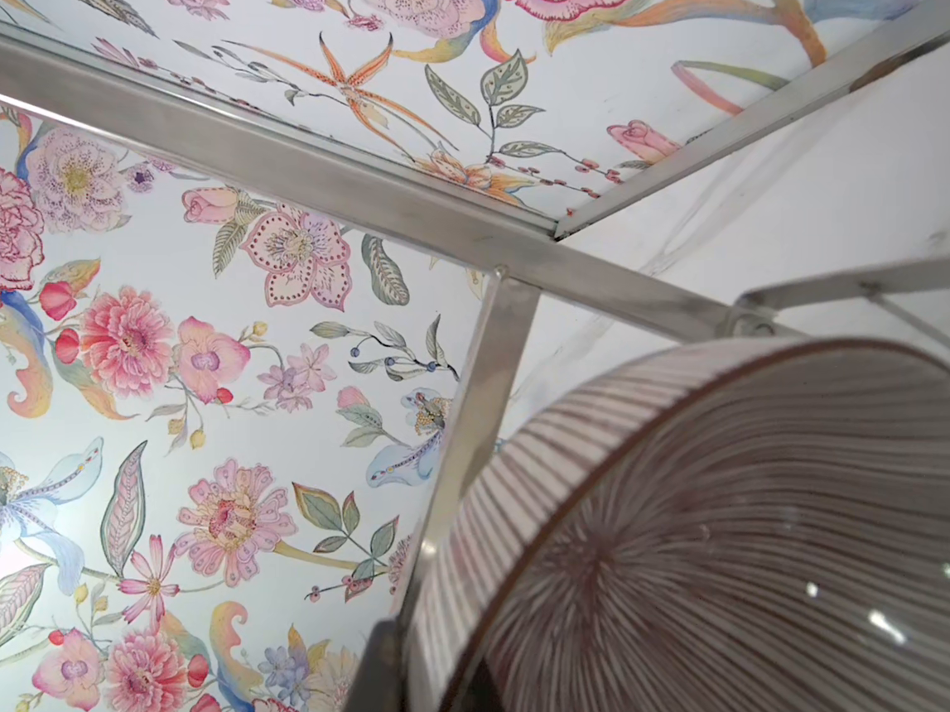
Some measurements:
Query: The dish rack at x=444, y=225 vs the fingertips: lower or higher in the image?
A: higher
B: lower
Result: A: higher
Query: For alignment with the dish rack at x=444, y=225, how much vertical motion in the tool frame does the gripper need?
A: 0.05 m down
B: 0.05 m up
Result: B: 0.05 m up
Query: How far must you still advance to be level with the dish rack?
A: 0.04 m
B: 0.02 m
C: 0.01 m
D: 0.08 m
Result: D: 0.08 m
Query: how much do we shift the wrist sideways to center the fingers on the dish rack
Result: 0.01 m right
